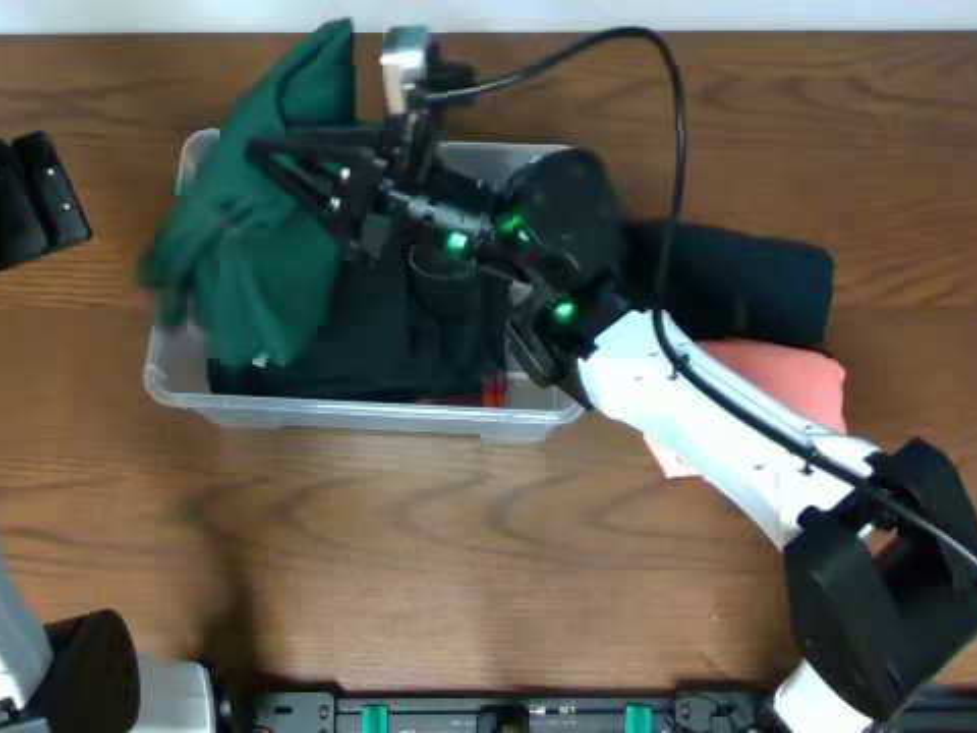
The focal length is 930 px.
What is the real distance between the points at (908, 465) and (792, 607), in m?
0.093
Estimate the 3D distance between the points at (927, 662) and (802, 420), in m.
0.131
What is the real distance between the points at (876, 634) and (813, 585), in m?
0.041
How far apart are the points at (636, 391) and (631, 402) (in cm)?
1.3
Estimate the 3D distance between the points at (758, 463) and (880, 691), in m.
0.122
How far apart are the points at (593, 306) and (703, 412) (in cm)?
11.1
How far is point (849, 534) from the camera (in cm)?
43.5
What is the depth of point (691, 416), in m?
0.513
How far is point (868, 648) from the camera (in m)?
0.442
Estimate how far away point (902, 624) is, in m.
0.448
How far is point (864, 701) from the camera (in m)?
0.474
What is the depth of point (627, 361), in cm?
55.1
